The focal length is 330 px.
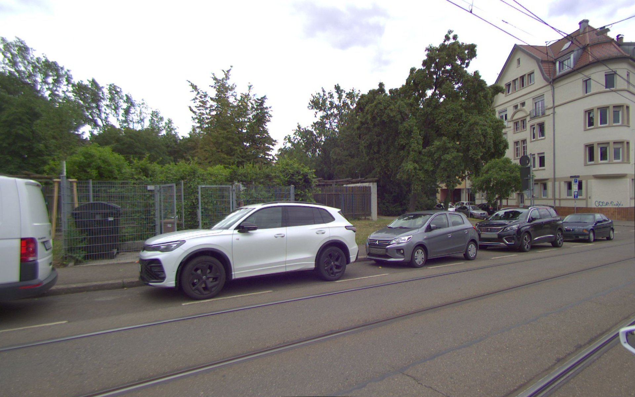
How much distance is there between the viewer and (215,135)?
24.6 meters

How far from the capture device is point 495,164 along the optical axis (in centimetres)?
2362

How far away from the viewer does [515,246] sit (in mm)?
12056

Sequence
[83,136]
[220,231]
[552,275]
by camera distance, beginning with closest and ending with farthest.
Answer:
[220,231] < [552,275] < [83,136]

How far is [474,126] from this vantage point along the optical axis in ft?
44.1

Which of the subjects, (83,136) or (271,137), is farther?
(271,137)

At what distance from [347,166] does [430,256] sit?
70.2ft

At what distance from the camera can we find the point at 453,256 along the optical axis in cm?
999

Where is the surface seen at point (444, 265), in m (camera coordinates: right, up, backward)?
(2.97, -1.48, -7.77)

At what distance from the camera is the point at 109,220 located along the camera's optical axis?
27.4ft

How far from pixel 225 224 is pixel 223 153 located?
1962 centimetres

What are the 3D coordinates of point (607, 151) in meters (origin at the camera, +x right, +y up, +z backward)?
(27.21, 4.51, -30.84)

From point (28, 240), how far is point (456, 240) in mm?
9504

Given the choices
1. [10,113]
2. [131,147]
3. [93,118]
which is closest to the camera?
[10,113]

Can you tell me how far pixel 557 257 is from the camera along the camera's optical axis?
9.06 m

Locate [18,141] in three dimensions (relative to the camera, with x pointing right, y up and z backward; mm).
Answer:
(-38237, 7256, -41277)

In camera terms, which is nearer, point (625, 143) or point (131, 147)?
point (625, 143)

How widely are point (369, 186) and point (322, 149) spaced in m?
44.9

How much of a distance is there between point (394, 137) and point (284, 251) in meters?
12.0

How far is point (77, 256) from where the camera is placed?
7935 millimetres

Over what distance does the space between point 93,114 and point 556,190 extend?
90201 millimetres

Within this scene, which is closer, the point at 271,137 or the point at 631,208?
the point at 271,137

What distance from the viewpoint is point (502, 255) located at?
973cm
